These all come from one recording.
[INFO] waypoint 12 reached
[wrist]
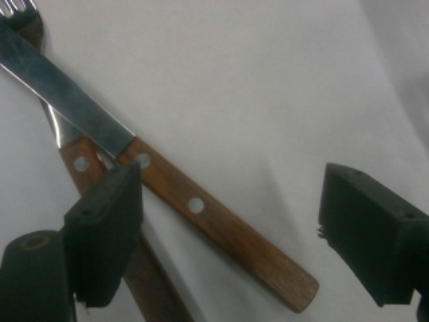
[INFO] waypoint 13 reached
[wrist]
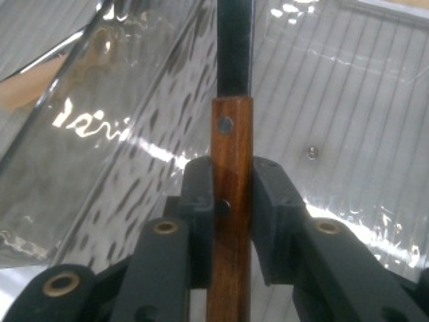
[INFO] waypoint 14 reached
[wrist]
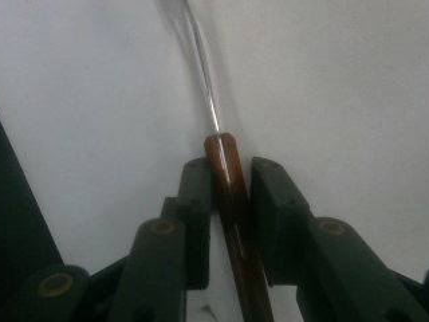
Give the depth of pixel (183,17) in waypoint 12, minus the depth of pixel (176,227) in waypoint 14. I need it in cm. 6.9
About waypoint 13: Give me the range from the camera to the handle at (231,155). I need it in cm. 8.1
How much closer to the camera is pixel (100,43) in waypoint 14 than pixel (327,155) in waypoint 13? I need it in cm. 7.5
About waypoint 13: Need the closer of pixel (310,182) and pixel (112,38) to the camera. pixel (112,38)
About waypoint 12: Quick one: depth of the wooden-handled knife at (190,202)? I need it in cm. 11.9
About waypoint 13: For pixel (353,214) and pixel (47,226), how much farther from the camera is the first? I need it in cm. 2.3
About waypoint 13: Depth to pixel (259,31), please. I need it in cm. 21.0
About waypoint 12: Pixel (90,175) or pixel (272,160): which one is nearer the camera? pixel (90,175)
